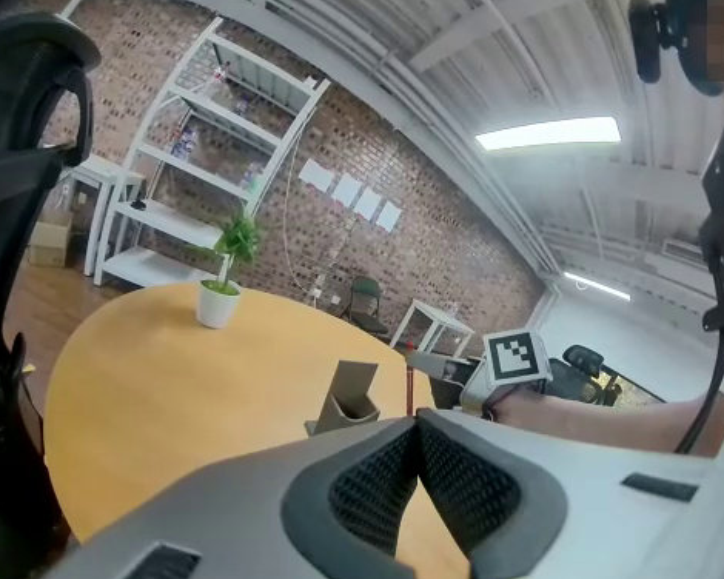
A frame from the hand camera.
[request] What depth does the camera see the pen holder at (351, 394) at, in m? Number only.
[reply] 0.398
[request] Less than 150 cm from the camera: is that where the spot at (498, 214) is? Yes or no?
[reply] no
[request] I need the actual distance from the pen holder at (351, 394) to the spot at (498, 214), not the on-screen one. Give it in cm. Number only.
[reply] 361.6
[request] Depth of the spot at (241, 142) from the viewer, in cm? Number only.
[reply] 183.4
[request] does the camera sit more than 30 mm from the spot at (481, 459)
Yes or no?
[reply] yes
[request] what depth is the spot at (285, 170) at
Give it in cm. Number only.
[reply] 205.1
